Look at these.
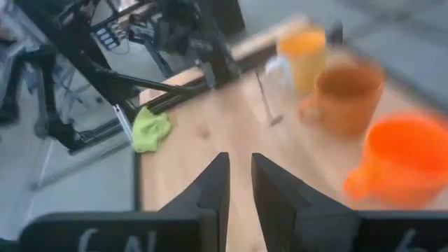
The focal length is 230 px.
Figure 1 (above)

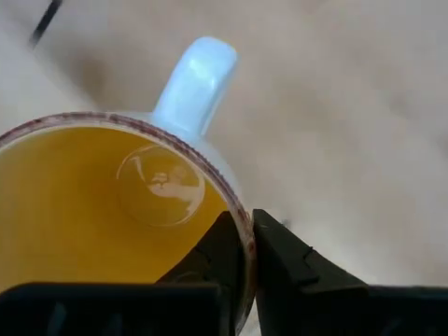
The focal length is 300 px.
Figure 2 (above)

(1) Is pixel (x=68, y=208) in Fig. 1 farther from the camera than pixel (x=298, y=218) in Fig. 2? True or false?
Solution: True
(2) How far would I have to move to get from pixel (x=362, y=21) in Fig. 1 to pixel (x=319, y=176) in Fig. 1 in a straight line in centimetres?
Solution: 230.2 centimetres
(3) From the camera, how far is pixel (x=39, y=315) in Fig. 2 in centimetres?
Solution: 3.5 centimetres
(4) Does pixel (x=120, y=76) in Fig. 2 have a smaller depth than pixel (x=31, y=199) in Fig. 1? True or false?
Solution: True
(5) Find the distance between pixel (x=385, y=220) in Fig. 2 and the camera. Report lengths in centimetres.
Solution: 32.6 centimetres
